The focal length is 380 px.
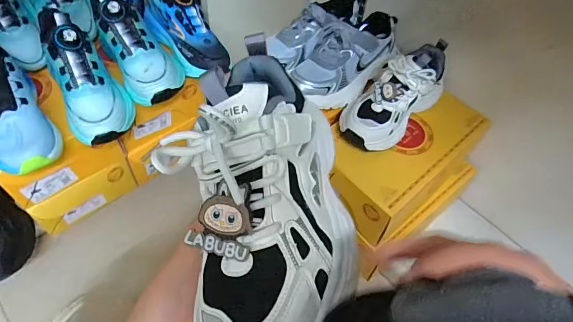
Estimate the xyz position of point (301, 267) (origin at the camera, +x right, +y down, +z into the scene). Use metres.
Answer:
(0.009, 0.062, 0.219)

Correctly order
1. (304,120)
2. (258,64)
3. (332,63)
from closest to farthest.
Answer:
(304,120) < (258,64) < (332,63)

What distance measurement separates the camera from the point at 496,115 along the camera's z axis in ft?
2.387

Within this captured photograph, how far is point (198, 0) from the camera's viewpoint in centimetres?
72.0

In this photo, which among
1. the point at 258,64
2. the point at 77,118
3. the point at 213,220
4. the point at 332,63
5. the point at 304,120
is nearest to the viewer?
the point at 213,220

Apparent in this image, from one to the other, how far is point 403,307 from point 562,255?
813mm

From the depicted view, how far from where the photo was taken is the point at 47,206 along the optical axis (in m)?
0.689

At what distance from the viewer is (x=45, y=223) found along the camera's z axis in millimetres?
714

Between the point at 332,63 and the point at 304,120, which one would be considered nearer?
the point at 304,120

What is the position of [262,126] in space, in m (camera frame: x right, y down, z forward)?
(-0.014, -0.020, 0.224)

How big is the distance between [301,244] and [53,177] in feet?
1.966

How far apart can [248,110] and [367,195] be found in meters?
0.406

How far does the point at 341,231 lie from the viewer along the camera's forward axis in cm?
26.1

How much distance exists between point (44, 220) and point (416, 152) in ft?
2.269

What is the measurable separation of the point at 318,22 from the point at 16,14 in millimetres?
512

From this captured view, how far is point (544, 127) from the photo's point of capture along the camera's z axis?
0.688m

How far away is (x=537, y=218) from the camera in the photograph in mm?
780

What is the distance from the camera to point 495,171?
0.802 m

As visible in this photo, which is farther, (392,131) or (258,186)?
(392,131)

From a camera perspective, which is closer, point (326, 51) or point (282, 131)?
point (282, 131)

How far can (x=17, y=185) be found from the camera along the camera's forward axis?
2.004ft

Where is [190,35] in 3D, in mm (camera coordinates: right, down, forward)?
(-174, -227, 683)

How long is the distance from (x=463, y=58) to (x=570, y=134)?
225 millimetres
